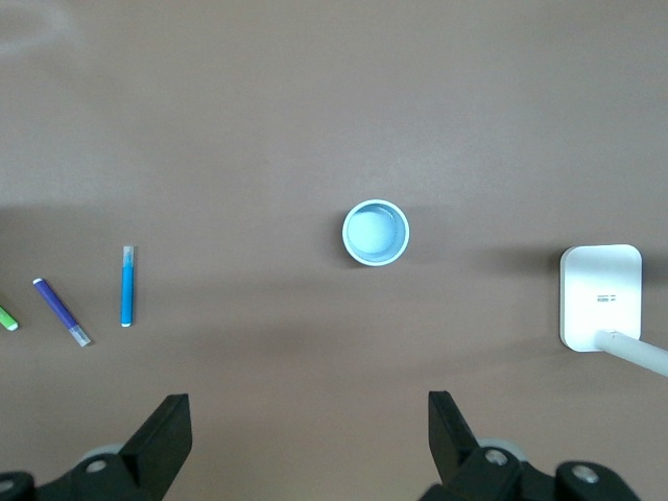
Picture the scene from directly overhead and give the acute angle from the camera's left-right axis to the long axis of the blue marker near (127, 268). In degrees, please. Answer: 87
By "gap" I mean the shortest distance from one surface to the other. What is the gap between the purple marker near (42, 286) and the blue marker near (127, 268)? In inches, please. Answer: 2.5
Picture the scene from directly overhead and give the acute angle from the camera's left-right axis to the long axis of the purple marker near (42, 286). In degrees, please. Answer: 55
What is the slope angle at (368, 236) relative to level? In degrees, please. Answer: 1
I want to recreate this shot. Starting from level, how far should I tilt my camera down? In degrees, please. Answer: 85
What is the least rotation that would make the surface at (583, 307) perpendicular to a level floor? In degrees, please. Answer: 90
